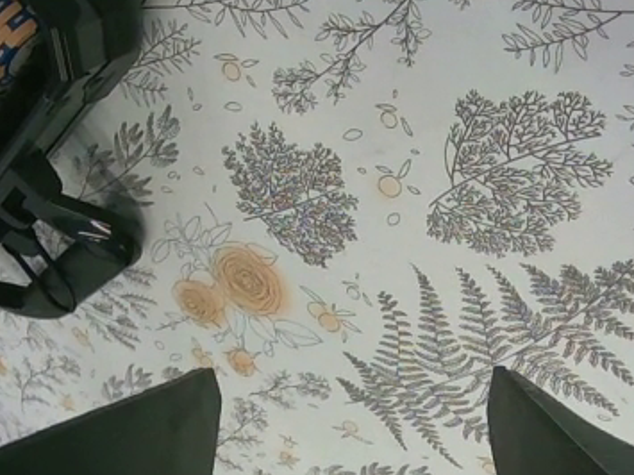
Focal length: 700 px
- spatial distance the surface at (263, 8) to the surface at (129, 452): 185 mm
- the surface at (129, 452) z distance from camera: 96 mm
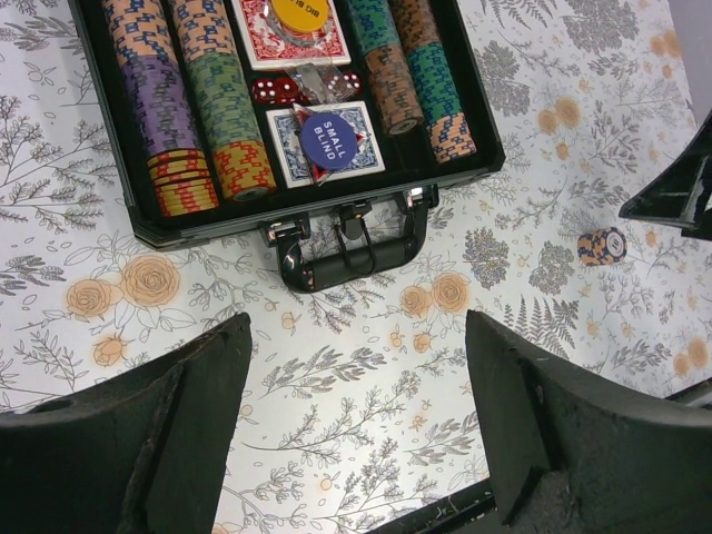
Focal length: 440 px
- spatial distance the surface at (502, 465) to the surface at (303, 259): 251 mm
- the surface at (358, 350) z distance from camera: 376 mm
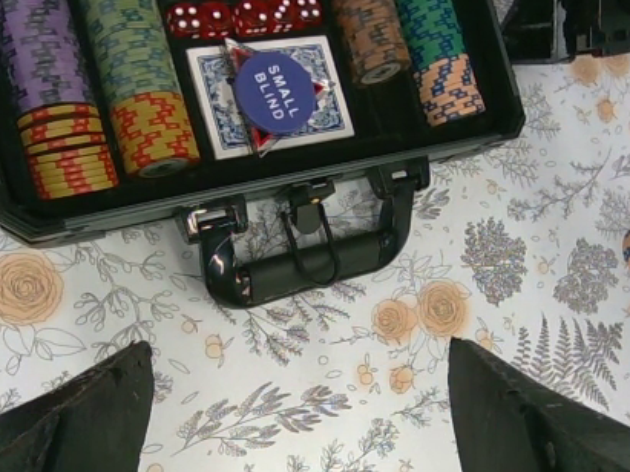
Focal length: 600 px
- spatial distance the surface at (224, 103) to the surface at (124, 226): 91 mm
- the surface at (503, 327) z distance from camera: 429 mm
